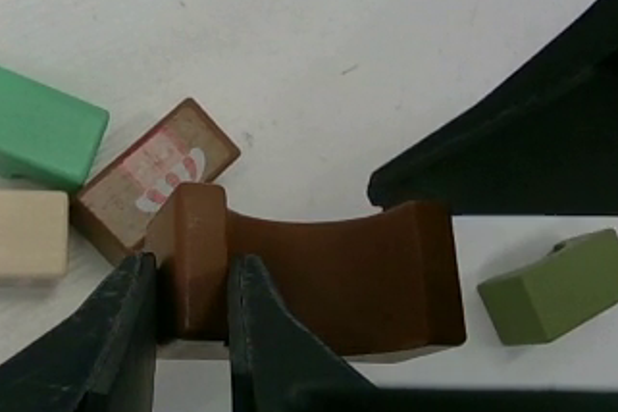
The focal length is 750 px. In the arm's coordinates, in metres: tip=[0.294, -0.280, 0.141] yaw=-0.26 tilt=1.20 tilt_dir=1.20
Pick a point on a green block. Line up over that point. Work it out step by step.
Green block: at (12, 122)
Spot straight below the gripper: (183, 310)
Gap right in the picture ≈ -0.037 m
Gap up in the picture ≈ 0.083 m
Picture right, in the arm's axes = (cos(yaw), sin(yaw)) = (cos(-0.26), sin(-0.26)) = (0.966, -0.257)
Picture up, in the arm's axes = (-sin(yaw), cos(yaw)) = (0.257, 0.966)
Move = gap right · picture right + gap up · picture up = -0.037 · (0.966, -0.257) + 0.083 · (0.257, 0.966) = (-0.014, 0.090) m
New position = tip + move = (0.294, -0.280) + (-0.014, 0.090) = (0.280, -0.190) m
Length of the move = √((-0.014)² + 0.090²) = 0.091 m
Lined up before the move (within 0.02 m)? 0.091 ≥ 0.02, so no
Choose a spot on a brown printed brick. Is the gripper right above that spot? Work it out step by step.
Brown printed brick: at (187, 149)
Spot straight below the gripper: (183, 310)
Gap right in the picture ≈ 0.027 m
Gap up in the picture ≈ 0.082 m
Picture right, in the arm's axes = (cos(yaw), sin(yaw)) = (cos(-0.26), sin(-0.26)) = (0.966, -0.257)
Picture up, in the arm's axes = (-sin(yaw), cos(yaw)) = (0.257, 0.966)
Move = gap right · picture right + gap up · picture up = 0.027 · (0.966, -0.257) + 0.082 · (0.257, 0.966) = (0.047, 0.072) m
New position = tip + move = (0.294, -0.280) + (0.047, 0.072) = (0.341, -0.208) m
Length of the move = √(0.047² + 0.072²) = 0.086 m
Lined up (within 0.02 m)? 0.086 ≥ 0.02, so no
